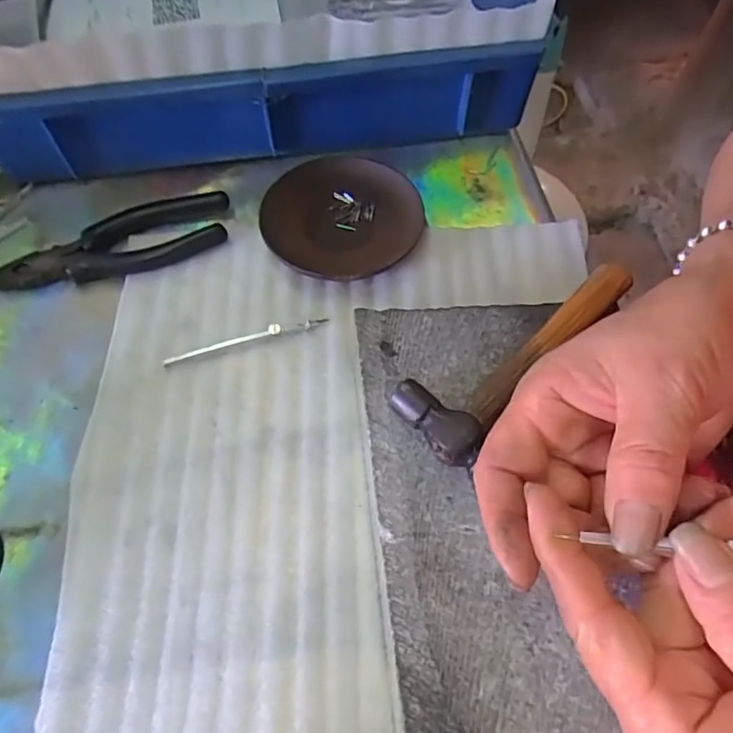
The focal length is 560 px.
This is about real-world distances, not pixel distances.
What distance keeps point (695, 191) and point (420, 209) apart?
0.980m

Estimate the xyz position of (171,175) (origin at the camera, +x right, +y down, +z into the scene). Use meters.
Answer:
(-0.154, -0.151, 0.446)

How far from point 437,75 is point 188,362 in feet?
0.861

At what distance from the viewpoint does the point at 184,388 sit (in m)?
0.360

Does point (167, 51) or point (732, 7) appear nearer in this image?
point (167, 51)

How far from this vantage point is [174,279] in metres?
0.395

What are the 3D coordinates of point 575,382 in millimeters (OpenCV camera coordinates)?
(77, 6, 208)

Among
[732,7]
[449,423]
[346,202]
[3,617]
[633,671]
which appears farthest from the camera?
[732,7]

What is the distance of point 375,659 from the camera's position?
286mm

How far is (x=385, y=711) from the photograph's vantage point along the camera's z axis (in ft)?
0.909

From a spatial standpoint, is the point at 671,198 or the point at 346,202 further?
the point at 671,198

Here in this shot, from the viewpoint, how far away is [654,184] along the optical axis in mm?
1193

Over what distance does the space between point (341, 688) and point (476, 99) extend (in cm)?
40.0

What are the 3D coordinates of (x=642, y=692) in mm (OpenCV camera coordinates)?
(80, 94, 163)

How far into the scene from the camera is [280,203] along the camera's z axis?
1.355 feet

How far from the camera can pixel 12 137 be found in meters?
0.388

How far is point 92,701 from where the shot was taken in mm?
275

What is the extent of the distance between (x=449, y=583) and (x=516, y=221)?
280mm

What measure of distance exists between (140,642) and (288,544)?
3.47 inches

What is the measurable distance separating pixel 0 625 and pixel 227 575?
12.0 cm

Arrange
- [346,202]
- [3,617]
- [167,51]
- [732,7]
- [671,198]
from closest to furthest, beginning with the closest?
1. [3,617]
2. [167,51]
3. [346,202]
4. [732,7]
5. [671,198]

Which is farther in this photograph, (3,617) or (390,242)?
(390,242)

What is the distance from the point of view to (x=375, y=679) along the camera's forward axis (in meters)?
0.282
